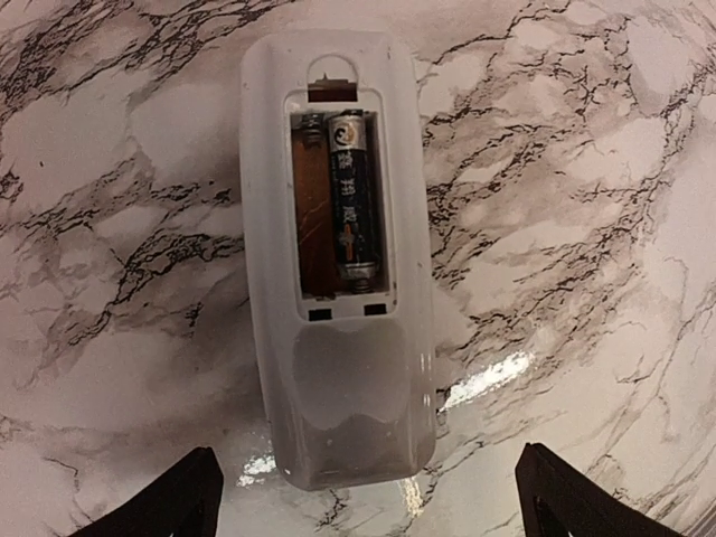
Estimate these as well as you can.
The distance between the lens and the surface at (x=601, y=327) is 5.2 in.
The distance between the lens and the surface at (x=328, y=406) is 3.6 in.
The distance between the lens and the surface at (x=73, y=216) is 3.7 in.
